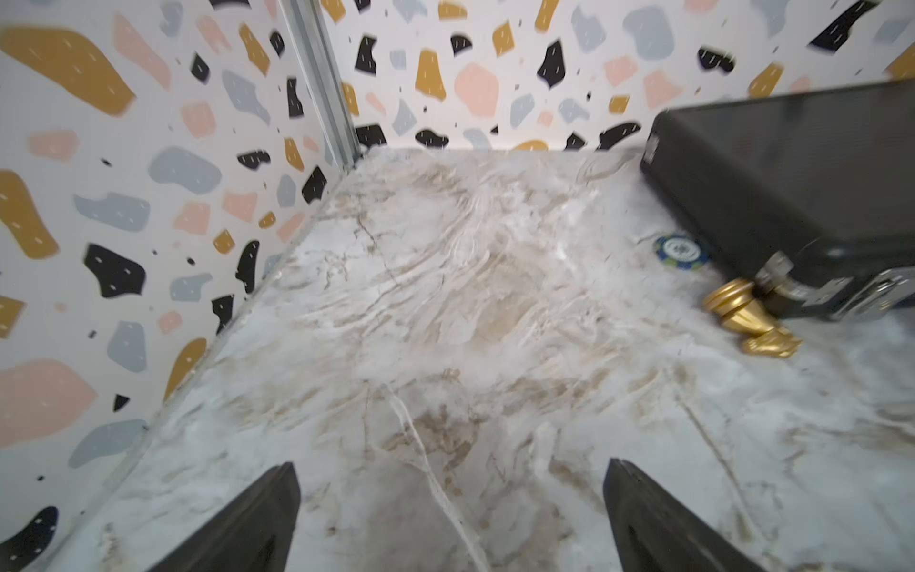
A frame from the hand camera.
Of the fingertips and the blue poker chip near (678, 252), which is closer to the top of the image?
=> the blue poker chip near (678, 252)
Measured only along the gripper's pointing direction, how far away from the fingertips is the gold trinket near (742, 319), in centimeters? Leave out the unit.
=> 11.6
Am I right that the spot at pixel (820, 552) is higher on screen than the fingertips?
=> no
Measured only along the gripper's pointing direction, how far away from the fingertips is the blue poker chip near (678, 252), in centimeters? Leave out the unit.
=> 19.2
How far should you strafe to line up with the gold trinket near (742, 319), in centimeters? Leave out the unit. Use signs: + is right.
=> 18.8
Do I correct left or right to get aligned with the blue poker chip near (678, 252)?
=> right
